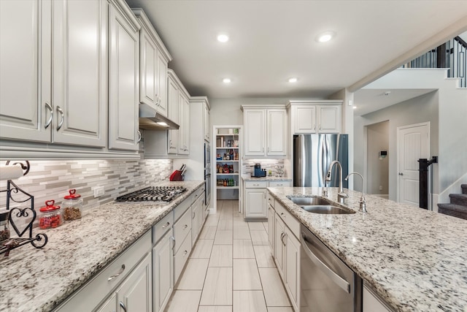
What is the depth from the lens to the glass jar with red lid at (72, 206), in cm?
127.6
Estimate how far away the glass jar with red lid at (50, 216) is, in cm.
112.0
